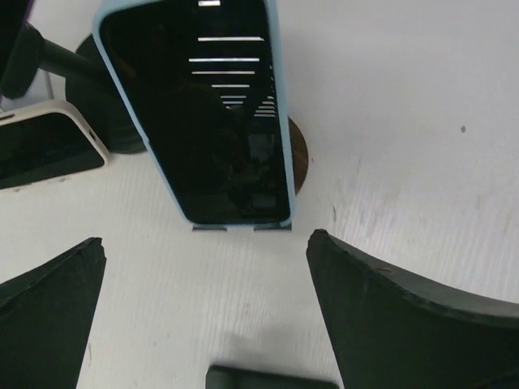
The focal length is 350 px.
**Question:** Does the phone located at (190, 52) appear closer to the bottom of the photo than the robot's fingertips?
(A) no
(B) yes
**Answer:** (A) no

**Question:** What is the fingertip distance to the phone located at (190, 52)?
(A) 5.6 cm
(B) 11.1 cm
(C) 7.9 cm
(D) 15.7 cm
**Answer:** (C) 7.9 cm

